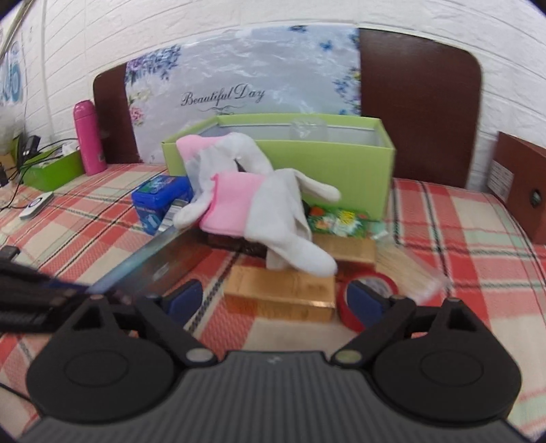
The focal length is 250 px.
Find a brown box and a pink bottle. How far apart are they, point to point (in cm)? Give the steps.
Brown box: pixel (290, 294), depth ≈ 17.3 cm
Pink bottle: pixel (86, 123), depth ≈ 46.1 cm
Offset across the image ≈ 55.2 cm
Depth offset = 46.1 - 17.3 = 28.8 cm
Distance = sqrt(offset across the image^2 + depth offset^2) = sqrt(55.2^2 + 28.8^2) = 62.3 cm
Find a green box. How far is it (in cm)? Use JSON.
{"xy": [355, 160], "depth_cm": 23.7}
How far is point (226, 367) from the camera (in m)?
0.052
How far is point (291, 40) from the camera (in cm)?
32.2
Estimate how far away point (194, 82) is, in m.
0.402
